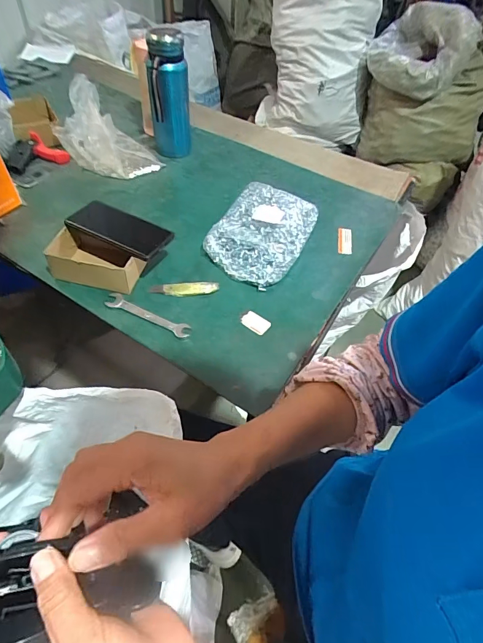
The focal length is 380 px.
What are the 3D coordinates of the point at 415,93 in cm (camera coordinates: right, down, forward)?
(54.9, -71.9, 120.3)

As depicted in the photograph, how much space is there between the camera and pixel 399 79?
118.1 centimetres

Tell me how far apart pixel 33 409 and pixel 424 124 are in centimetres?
147.4

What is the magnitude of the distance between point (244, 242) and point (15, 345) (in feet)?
2.73

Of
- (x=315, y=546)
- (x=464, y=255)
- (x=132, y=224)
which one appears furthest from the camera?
(x=464, y=255)

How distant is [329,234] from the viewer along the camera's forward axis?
2.518ft

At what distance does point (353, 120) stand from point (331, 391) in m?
1.65

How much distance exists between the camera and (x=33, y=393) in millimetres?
439

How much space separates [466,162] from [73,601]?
167.1 cm

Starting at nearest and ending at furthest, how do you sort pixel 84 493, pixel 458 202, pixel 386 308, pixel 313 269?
pixel 84 493 → pixel 313 269 → pixel 458 202 → pixel 386 308

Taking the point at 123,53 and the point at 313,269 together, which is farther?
the point at 123,53

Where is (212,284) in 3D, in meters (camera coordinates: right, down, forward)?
(-0.047, -0.060, 0.612)

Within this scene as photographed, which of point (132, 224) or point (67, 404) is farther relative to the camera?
point (132, 224)

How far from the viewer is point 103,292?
569 mm

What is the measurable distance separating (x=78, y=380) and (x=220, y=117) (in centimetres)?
90.6

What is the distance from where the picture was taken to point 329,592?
0.37 meters

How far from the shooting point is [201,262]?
2.170 ft

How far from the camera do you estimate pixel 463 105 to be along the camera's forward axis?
3.906 ft

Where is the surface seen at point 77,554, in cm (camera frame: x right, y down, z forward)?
(-9.5, 13.5, 22.2)

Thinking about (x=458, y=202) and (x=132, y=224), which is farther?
(x=458, y=202)

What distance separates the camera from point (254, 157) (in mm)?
937

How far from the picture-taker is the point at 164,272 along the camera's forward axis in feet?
2.04

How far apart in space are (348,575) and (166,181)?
0.73 m
